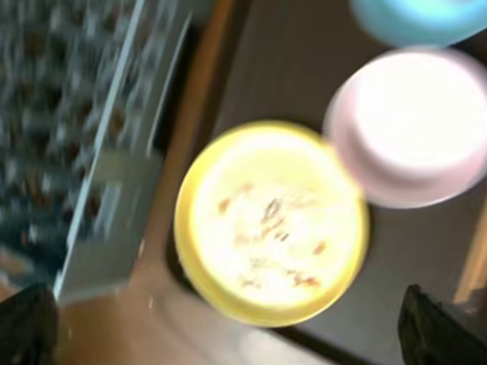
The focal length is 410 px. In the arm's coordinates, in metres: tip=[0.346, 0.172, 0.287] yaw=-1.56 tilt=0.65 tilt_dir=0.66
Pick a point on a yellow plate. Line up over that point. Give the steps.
Yellow plate: at (292, 146)
Spot straight below the gripper: (360, 236)
Offset right in the image ≈ -0.061 m
Offset up in the image ≈ 0.083 m
Image right, in the arm's axes = (cos(yaw), sin(yaw)) = (cos(-1.56), sin(-1.56)) = (0.011, -1.000)
Image up, in the arm's axes = (-sin(yaw), cos(yaw)) = (1.000, 0.011)
Move = offset right × image right + offset up × image up = -0.061 × (0.011, -1.000) + 0.083 × (1.000, 0.011) = (0.082, 0.062) m
Goal = tip + move = (0.346, 0.172) + (0.082, 0.062) = (0.428, 0.234) m
Length of the move = √(0.082² + 0.062²) = 0.103 m
Lined up before moving (within 0.02 m)? 0.103 ≥ 0.02, so no
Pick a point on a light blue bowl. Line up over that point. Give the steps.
Light blue bowl: at (402, 10)
Spot straight below the gripper: (360, 236)
Offset right in the image ≈ 0.038 m
Offset up in the image ≈ 0.193 m
Image right, in the arm's axes = (cos(yaw), sin(yaw)) = (cos(-1.56), sin(-1.56)) = (0.011, -1.000)
Image up, in the arm's axes = (-sin(yaw), cos(yaw)) = (1.000, 0.011)
Move = offset right × image right + offset up × image up = 0.038 × (0.011, -1.000) + 0.193 × (1.000, 0.011) = (0.193, -0.036) m
Goal = tip + move = (0.346, 0.172) + (0.193, -0.036) = (0.539, 0.136) m
Length of the move = √(0.193² + (-0.036)²) = 0.196 m
Lined up before moving (within 0.02 m)? 0.196 ≥ 0.02, so no
